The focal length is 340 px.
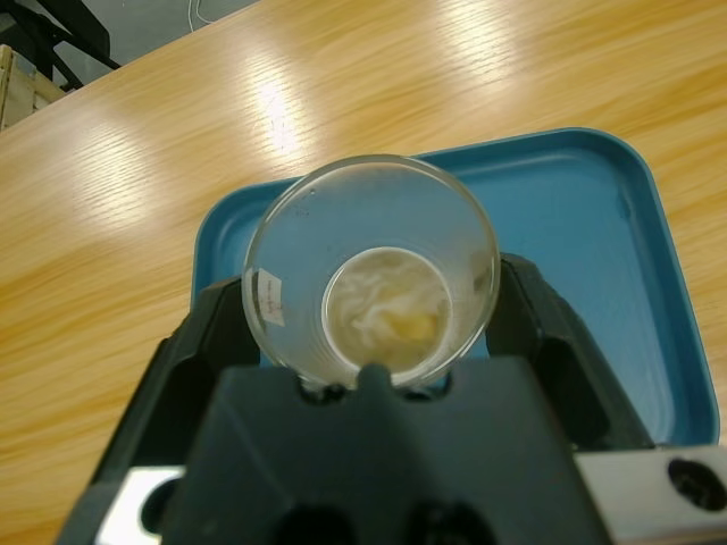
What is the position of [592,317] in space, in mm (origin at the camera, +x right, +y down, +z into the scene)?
(102, 11, 155)

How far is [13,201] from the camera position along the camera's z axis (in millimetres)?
263

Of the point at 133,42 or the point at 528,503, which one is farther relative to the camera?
the point at 133,42

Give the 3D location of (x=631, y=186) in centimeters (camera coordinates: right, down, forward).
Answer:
(12.6, -5.2, 16.2)

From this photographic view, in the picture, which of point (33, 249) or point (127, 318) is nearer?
point (127, 318)

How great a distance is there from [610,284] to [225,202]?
20.8cm

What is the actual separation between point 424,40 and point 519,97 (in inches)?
2.91

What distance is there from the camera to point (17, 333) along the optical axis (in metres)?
0.23

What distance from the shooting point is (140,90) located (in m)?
0.26

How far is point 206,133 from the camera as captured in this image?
0.765ft

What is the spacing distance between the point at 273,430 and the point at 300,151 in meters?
0.20

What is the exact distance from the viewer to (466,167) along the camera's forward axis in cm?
18.1

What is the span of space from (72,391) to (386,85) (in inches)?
10.79

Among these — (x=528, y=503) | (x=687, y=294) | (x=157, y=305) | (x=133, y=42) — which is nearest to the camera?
(x=528, y=503)

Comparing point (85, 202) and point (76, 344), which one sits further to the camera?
point (85, 202)

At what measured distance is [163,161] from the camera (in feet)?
0.77

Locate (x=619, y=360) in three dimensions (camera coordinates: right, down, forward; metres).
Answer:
(0.110, 0.029, 0.148)

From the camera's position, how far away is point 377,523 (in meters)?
0.04

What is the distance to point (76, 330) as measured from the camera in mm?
218

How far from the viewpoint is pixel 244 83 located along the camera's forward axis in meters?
0.23

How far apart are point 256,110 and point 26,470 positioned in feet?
0.90

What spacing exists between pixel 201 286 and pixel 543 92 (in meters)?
0.22

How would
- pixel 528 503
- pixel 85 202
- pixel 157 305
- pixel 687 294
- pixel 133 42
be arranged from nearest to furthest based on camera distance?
pixel 528 503, pixel 687 294, pixel 157 305, pixel 85 202, pixel 133 42
